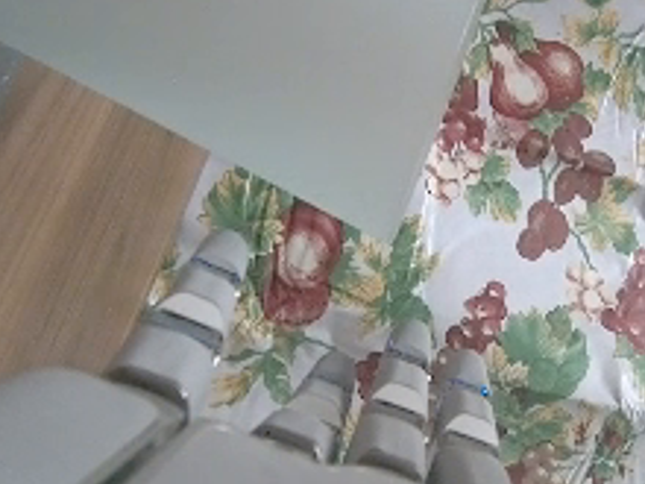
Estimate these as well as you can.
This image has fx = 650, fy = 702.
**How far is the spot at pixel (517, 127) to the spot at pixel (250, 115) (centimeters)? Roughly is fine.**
Estimated: 42 centimeters.

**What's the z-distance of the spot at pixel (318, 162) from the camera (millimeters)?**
Approximately 188 millimeters.

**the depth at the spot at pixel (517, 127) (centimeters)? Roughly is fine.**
Roughly 56 centimeters from the viewpoint.

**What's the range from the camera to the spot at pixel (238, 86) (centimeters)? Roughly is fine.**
The camera is 19 centimeters from the spot at pixel (238, 86).

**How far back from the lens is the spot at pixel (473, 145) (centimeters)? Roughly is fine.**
56 centimeters or so.

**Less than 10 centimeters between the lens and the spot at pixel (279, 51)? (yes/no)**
no

